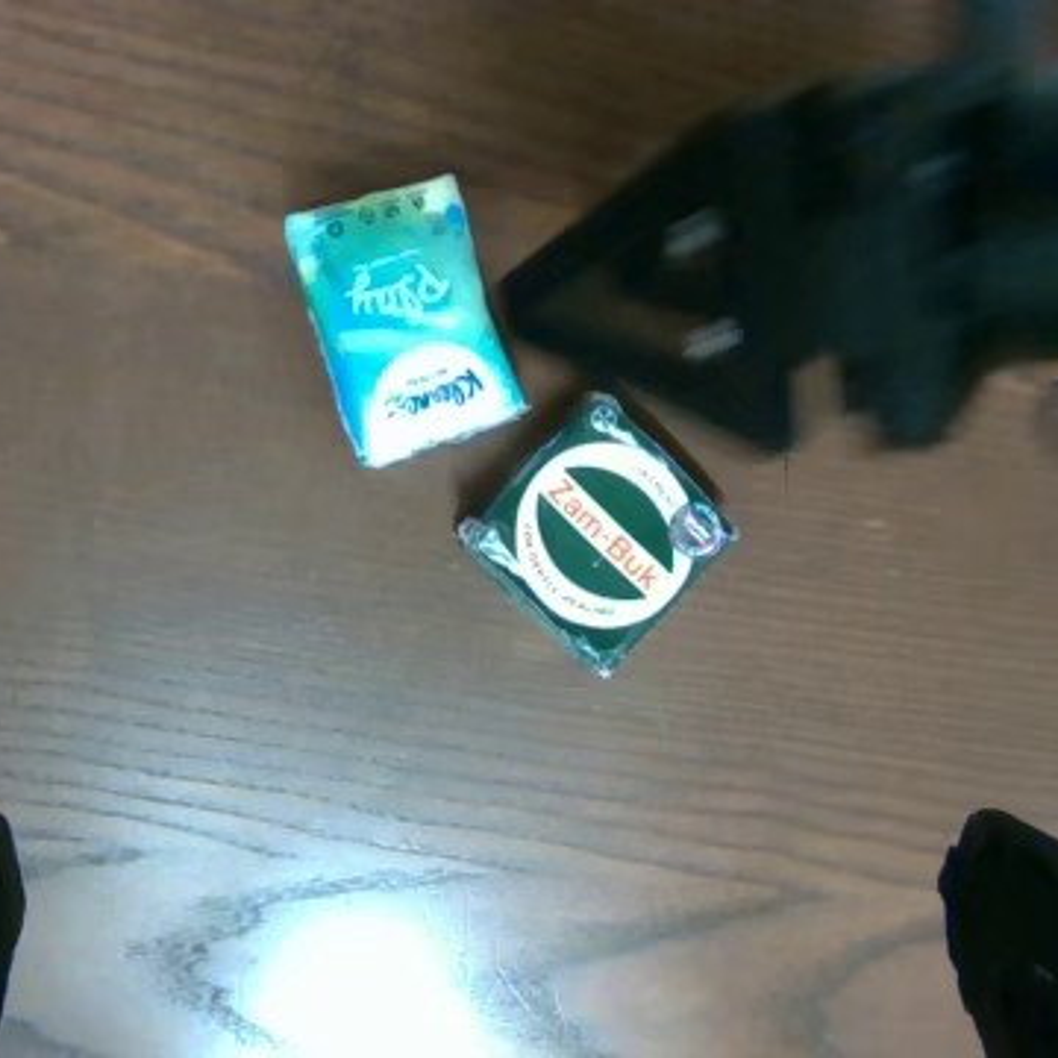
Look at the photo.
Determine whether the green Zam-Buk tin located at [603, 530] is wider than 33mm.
yep
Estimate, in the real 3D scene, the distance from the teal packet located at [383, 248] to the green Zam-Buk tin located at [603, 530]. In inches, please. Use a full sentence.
The straight-line distance between the teal packet located at [383, 248] and the green Zam-Buk tin located at [603, 530] is 4.1in.
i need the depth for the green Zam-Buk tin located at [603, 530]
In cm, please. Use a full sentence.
The z-distance from the camera to the green Zam-Buk tin located at [603, 530] is 29.1cm.
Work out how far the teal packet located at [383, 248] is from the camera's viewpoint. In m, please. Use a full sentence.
In camera coordinates, the teal packet located at [383, 248] has a depth of 0.274m.
